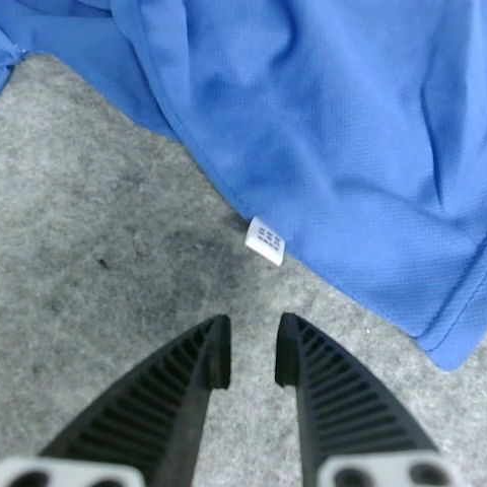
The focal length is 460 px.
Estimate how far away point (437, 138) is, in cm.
18.8
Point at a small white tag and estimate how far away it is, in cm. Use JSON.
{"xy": [267, 239], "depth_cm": 16.8}
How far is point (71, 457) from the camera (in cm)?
7.7
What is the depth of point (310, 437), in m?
0.09
